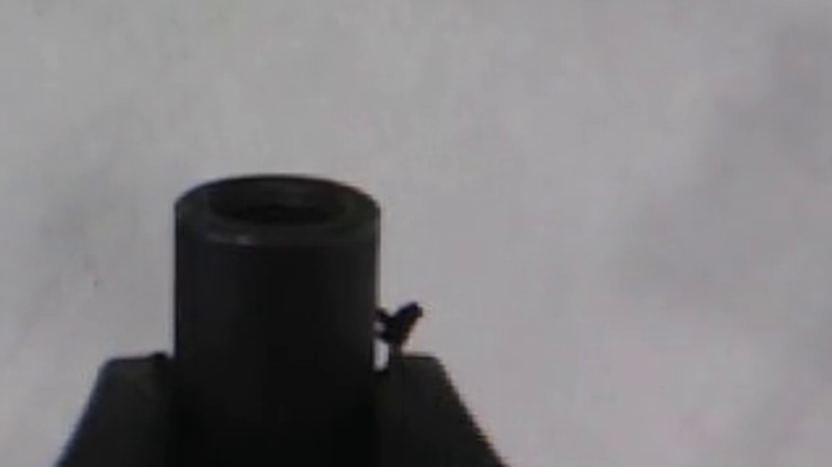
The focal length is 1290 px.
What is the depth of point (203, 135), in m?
0.30
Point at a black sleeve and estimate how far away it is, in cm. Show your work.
Position in the image: (271, 271)
Endpoints: (171, 396), (374, 396)
Span in the image = 374 - 171 = 203 px
Physical span: about 1.7 cm
Distance = focal length * physical span / span in the image = 1290 * 1.7 / 203 = 10.8 cm
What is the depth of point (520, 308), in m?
0.29
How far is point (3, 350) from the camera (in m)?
0.30
